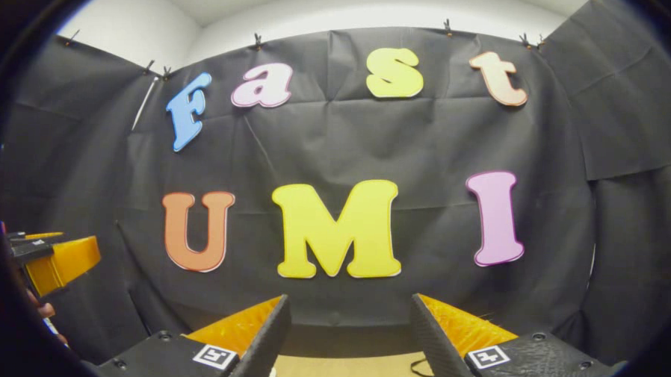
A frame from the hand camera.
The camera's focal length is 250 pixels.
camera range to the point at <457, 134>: 60.2 centimetres.
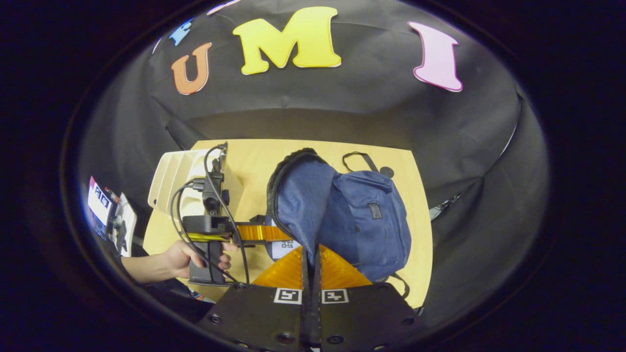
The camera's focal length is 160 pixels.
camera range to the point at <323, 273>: 9.2 centimetres.
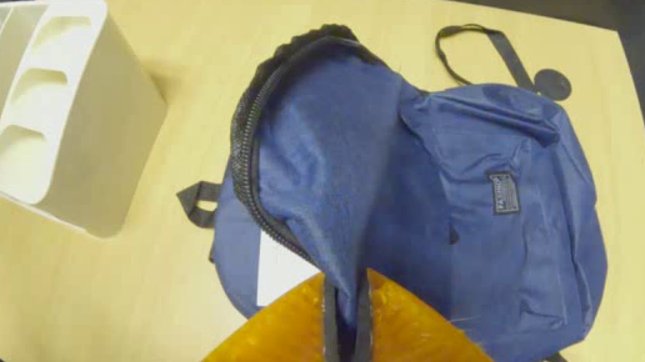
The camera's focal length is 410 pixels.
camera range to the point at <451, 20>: 51.6 centimetres.
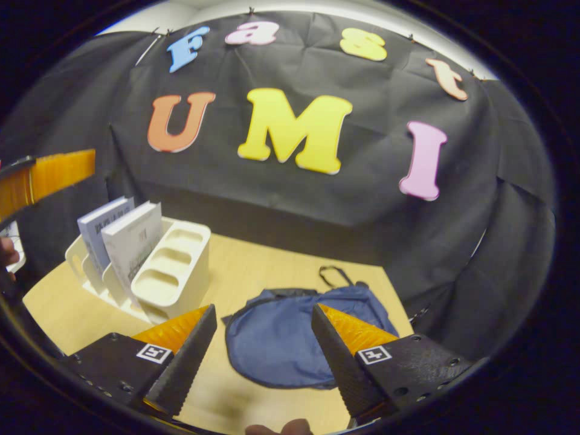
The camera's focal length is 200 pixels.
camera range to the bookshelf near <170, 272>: 30.3 centimetres.
